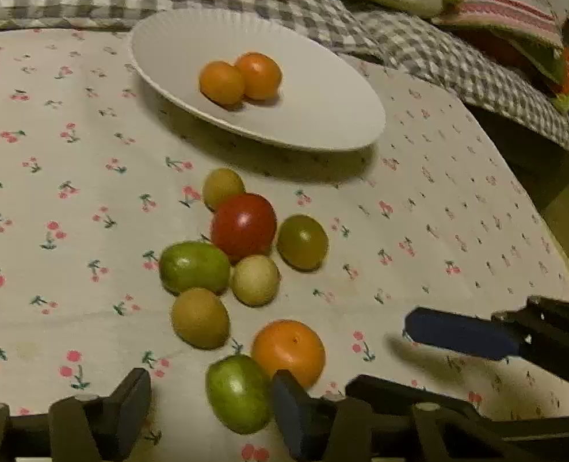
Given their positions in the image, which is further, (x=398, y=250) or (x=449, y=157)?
(x=449, y=157)

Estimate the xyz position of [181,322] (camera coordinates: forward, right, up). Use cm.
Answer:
(18.6, -4.6, -4.1)

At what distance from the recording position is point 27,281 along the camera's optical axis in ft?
0.599

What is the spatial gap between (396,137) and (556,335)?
0.297 metres

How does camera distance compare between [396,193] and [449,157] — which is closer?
[396,193]

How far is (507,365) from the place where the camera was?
0.277 m

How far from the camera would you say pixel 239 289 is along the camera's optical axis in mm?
219

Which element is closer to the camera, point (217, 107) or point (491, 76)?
point (217, 107)

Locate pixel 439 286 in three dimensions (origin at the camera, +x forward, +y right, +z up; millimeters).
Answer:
(297, 114, -37)

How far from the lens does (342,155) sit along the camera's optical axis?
1.167ft

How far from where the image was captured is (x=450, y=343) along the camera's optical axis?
19.5 cm

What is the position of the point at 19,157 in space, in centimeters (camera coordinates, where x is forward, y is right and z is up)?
(22.9, -16.3, 5.1)

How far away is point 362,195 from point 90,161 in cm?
19.7

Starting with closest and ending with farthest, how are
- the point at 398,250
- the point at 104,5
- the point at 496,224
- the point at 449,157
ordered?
the point at 398,250, the point at 104,5, the point at 496,224, the point at 449,157

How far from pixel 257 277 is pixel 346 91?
232 millimetres

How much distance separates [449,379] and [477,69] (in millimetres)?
565

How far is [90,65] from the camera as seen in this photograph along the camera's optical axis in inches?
12.19

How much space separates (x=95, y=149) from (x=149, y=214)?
0.060 m

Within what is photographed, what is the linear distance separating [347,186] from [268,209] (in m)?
0.107

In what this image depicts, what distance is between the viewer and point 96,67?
312 mm

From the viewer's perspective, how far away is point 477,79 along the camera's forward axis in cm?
61.7

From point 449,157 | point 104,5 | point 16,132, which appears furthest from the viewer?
point 449,157

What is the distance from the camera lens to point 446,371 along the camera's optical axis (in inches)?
9.80
